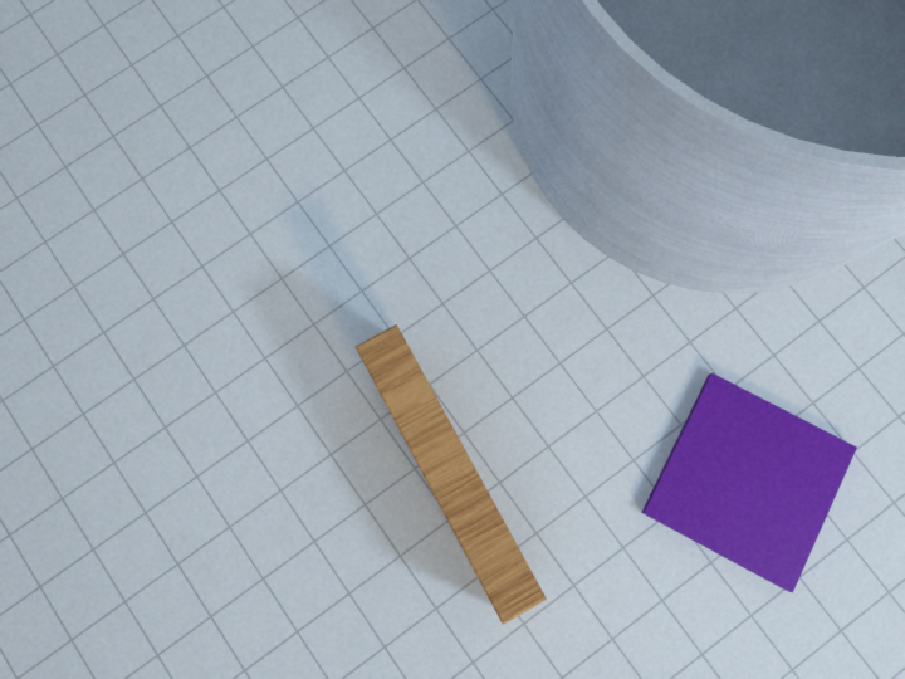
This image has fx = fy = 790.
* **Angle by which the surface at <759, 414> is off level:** 0°
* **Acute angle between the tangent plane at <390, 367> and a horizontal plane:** 0°
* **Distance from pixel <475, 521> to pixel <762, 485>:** 12.8 centimetres
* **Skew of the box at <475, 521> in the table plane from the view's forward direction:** 25°
